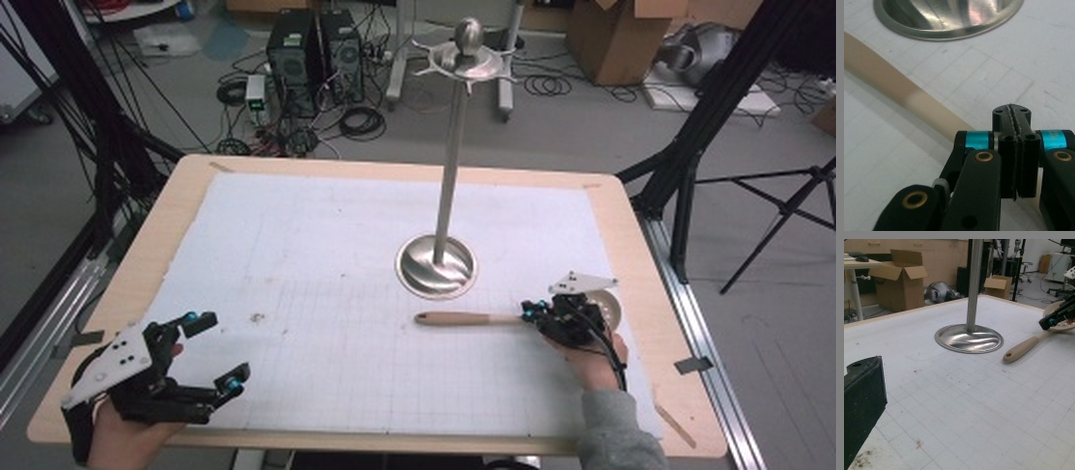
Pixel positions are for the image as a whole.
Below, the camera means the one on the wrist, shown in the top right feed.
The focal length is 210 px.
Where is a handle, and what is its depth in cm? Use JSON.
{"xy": [876, 72], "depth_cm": 14.6}
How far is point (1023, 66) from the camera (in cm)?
15.5
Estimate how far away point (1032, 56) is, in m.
0.159
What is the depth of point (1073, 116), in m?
0.132
